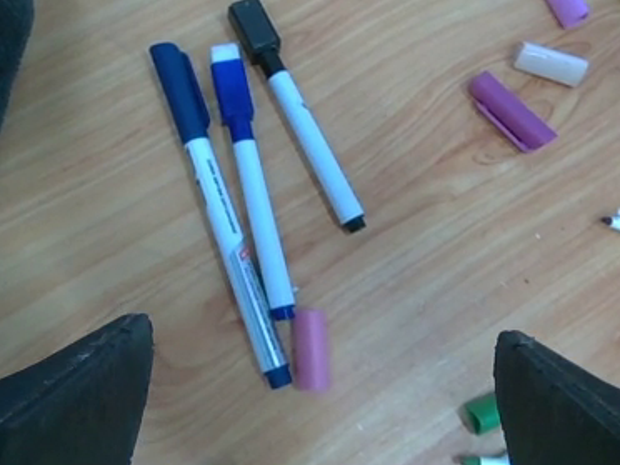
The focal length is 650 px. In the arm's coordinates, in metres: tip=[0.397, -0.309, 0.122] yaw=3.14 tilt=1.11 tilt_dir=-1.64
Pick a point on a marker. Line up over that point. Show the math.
Marker: at (174, 67)
Where the gripper would land: (288, 364)
Error right in the picture ≈ -0.049 m
Error up in the picture ≈ 0.112 m
Picture right, in the arm's axes = (cos(yaw), sin(yaw)) = (cos(3.14), sin(3.14)) = (-1.000, 0.002)
Picture up, in the arm's axes = (-sin(yaw), cos(yaw)) = (-0.002, -1.000)
Move = error right * picture right + error up * picture up = -0.049 * (-1.000, 0.002) + 0.112 * (-0.002, -1.000) = (0.049, -0.112) m
New position = tip + move = (0.397, -0.309) + (0.049, -0.112) = (0.446, -0.421) m
Length of the move = sqrt(0.049^2 + (-0.112)^2) = 0.122 m
Lined up before the move (within 0.02 m)? 0.122 >= 0.02, so no
